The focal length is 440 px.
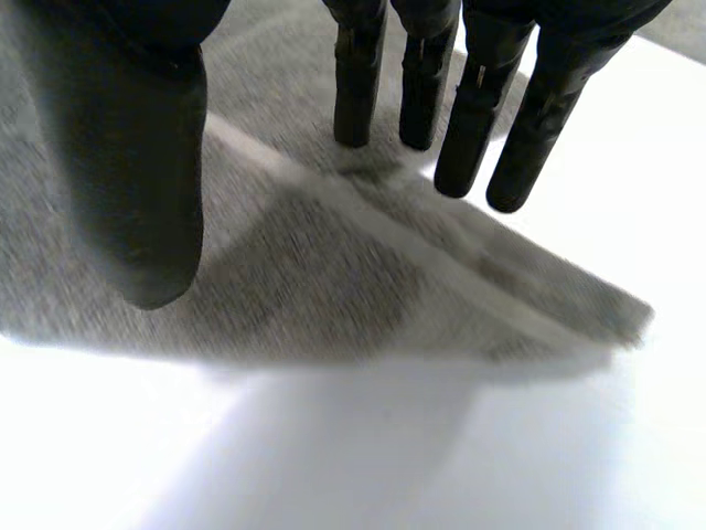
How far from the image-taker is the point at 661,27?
0.52 metres

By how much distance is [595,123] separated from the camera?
38.6 centimetres

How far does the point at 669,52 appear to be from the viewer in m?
0.50

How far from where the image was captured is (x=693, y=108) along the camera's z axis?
16.98 inches
